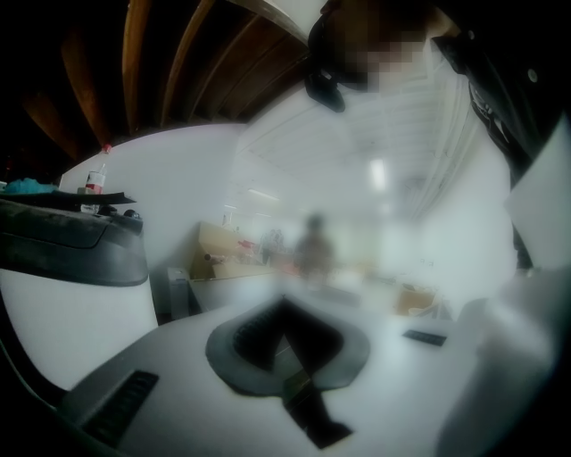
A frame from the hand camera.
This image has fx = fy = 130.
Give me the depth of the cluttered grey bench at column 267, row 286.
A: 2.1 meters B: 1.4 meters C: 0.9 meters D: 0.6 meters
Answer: D: 0.6 meters
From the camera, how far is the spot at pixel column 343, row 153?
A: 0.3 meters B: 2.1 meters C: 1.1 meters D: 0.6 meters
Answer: B: 2.1 meters
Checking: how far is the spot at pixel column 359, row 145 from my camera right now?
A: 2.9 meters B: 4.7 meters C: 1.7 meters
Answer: C: 1.7 meters
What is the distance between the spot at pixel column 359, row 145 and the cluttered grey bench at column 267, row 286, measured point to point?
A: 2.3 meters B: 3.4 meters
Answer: A: 2.3 meters
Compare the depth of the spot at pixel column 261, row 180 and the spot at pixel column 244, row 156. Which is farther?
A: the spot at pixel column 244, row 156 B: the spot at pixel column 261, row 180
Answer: B: the spot at pixel column 261, row 180
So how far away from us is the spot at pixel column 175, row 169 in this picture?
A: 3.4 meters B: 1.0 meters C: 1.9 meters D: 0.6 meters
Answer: B: 1.0 meters
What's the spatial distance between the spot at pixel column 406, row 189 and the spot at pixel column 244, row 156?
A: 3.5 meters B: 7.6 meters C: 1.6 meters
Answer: A: 3.5 meters
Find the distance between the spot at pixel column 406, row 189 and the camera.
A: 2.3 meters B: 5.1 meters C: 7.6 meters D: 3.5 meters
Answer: A: 2.3 meters
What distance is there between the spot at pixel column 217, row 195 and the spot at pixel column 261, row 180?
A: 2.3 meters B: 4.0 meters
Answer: A: 2.3 meters
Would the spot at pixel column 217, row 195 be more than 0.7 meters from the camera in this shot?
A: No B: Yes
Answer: B: Yes
